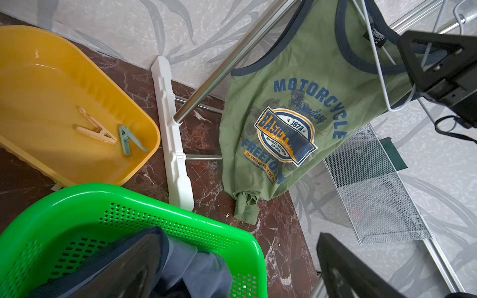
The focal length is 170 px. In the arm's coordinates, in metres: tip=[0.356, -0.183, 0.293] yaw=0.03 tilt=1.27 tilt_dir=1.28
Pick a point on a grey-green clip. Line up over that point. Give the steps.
Grey-green clip: pixel (126, 135)
Where the gripper would land: (106, 270)
Offset right in the image ≈ -0.055 m (as if seen from straight overhead; perspective puts the point's pixel right of the landing spot)
Offset up in the image ≈ 0.202 m
Image right, in the arm's axes = (cos(yaw), sin(yaw)) = (cos(0.03), sin(0.03)) = (1.000, 0.030)
Image up, in the arm's axes = (-sin(yaw), cos(yaw)) = (-0.030, 1.000)
Move = offset right · image right + offset up · image up = -0.055 · (1.000, 0.030) + 0.202 · (-0.030, 1.000) = (-0.061, 0.200) m
Goal = tip + move = (0.356, -0.183) + (-0.061, 0.200) = (0.295, 0.017) m
Distance to move = √((-0.061)² + 0.200²) = 0.209 m
Lined up already (within 0.02 m)? 0.209 ≥ 0.02, so no
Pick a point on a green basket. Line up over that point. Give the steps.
Green basket: pixel (85, 215)
Where the gripper would land: (106, 270)
Offset right in the image ≈ -0.057 m
Offset up in the image ≈ 0.053 m
Image right, in the arm's axes = (cos(yaw), sin(yaw)) = (cos(0.03), sin(0.03)) = (1.000, 0.030)
Image up, in the arm's axes = (-sin(yaw), cos(yaw)) = (-0.030, 1.000)
Move = offset right · image right + offset up · image up = -0.057 · (1.000, 0.030) + 0.053 · (-0.030, 1.000) = (-0.059, 0.051) m
Goal = tip + move = (0.356, -0.183) + (-0.059, 0.051) = (0.297, -0.132) m
Distance to move = √((-0.059)² + 0.051²) = 0.078 m
Lined up already (within 0.02 m)? 0.078 ≥ 0.02, so no
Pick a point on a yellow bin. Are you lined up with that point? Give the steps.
Yellow bin: pixel (52, 81)
Where the gripper would land: (106, 270)
Offset right in the image ≈ -0.187 m
Offset up in the image ≈ 0.245 m
Image right, in the arm's axes = (cos(yaw), sin(yaw)) = (cos(0.03), sin(0.03)) = (1.000, 0.030)
Image up, in the arm's axes = (-sin(yaw), cos(yaw)) = (-0.030, 1.000)
Move = offset right · image right + offset up · image up = -0.187 · (1.000, 0.030) + 0.245 · (-0.030, 1.000) = (-0.194, 0.239) m
Goal = tip + move = (0.356, -0.183) + (-0.194, 0.239) = (0.162, 0.056) m
Distance to move = √((-0.194)² + 0.239²) = 0.308 m
Lined up (within 0.02 m)? 0.308 ≥ 0.02, so no
